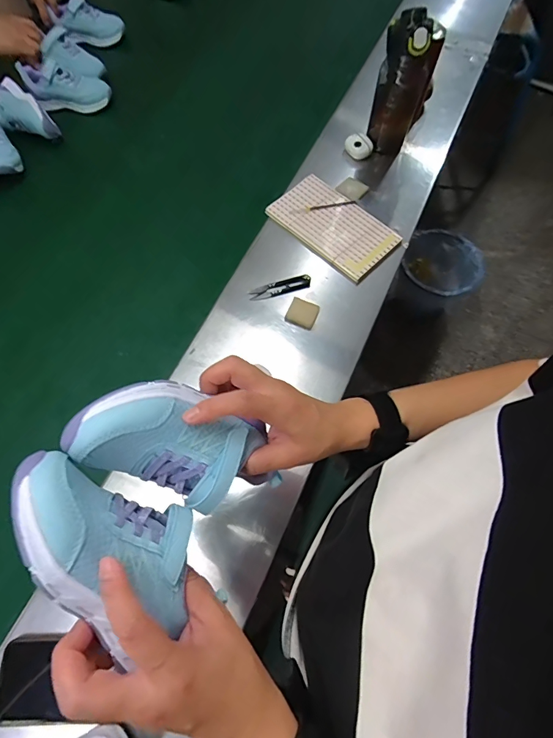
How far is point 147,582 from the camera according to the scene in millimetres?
258

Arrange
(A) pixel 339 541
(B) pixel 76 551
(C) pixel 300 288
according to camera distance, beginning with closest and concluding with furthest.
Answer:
(B) pixel 76 551
(A) pixel 339 541
(C) pixel 300 288

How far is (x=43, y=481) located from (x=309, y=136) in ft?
2.635

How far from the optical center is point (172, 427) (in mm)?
286

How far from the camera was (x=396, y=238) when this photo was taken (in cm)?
67.6

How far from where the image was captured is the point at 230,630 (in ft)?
0.897

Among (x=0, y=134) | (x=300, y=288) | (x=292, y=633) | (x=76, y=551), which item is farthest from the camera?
(x=0, y=134)

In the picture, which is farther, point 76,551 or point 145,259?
point 145,259

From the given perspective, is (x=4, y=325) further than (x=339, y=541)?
Yes

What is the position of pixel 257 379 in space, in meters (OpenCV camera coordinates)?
(-0.016, 0.008, 0.330)

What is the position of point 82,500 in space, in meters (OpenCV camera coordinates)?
(-0.120, 0.081, 0.247)

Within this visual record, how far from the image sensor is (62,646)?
0.761 feet

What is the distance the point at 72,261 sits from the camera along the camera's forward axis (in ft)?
2.507

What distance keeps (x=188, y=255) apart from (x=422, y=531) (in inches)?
25.75

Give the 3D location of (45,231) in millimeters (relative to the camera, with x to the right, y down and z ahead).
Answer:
(-446, -265, 769)

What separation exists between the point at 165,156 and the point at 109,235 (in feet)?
0.648

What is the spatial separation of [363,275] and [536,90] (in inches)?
86.71

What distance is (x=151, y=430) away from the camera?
10.81 inches

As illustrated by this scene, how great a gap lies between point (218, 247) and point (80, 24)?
2.154 ft

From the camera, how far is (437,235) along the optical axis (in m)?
1.312

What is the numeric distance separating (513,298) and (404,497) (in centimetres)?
153.7

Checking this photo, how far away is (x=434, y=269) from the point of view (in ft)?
4.537

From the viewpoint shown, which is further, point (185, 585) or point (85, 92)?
point (85, 92)
